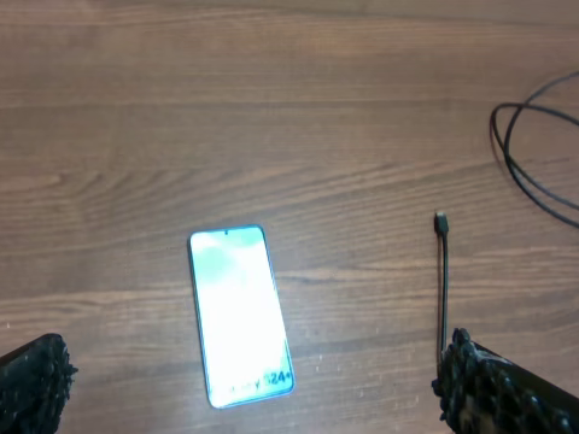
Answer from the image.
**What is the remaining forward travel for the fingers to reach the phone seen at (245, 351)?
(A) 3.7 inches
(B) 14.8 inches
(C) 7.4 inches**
C

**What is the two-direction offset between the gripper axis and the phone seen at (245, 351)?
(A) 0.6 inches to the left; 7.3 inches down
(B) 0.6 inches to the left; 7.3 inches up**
A

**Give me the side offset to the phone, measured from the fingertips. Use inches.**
0.6 inches to the left

